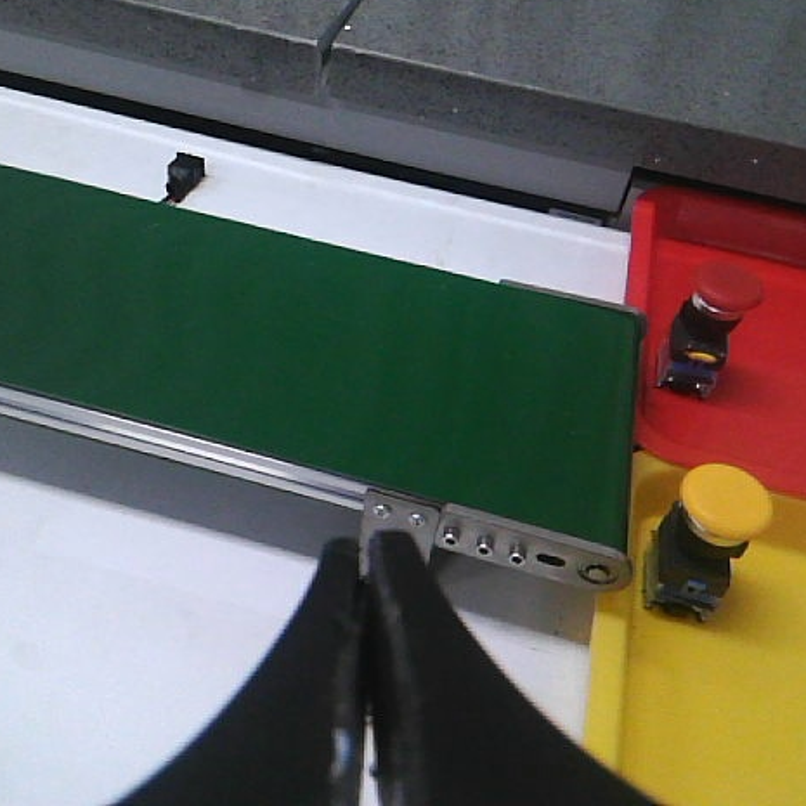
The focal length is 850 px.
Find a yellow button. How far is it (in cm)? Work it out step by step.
Position in the image: (725, 501)
Edge pixels: (709, 463), (745, 540)
Size in pixels = sqrt((745 - 709)^2 + (540 - 463)^2) = 85 px
Physical size ≈ 3.6 cm
Distance = focal length * physical size / size in pixels = 850 * 3.6 / 85 = 36.0 cm
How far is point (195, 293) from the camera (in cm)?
43.5
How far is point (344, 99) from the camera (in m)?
0.598
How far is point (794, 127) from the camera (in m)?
0.548
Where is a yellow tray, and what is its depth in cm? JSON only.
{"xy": [782, 701], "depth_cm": 38.0}
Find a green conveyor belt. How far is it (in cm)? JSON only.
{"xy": [375, 371], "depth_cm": 40.8}
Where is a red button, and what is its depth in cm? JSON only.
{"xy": [728, 286], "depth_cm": 45.7}
